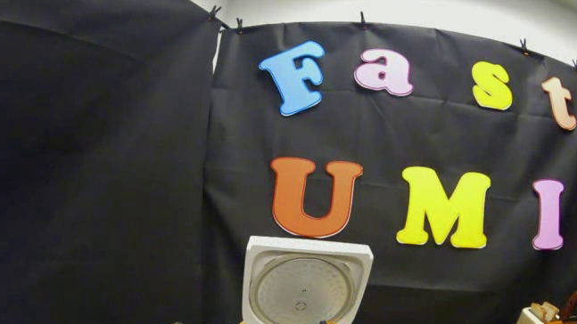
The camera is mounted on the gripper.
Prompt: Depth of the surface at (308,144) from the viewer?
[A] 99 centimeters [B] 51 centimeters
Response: [A] 99 centimeters

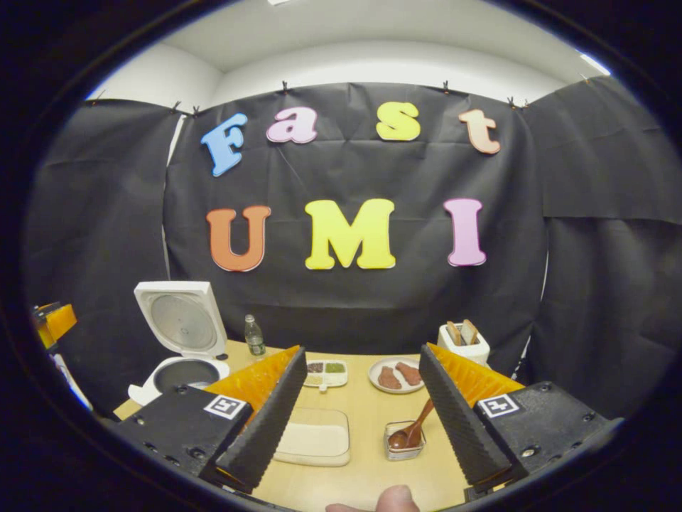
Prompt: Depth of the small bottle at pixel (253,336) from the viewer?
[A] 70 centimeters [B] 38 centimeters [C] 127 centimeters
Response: [A] 70 centimeters

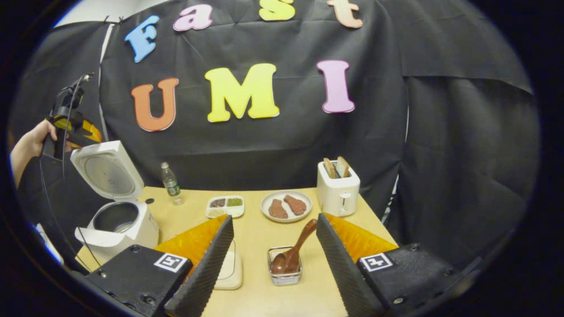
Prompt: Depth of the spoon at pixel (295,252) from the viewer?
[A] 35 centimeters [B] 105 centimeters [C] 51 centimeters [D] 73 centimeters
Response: [A] 35 centimeters

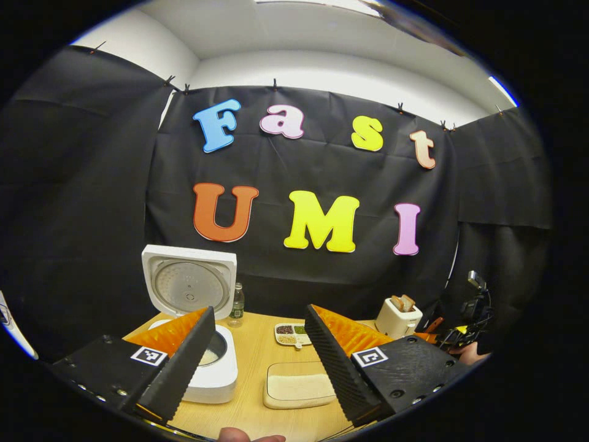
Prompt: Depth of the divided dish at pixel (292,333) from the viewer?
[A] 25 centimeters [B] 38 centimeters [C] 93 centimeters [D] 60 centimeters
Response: [D] 60 centimeters

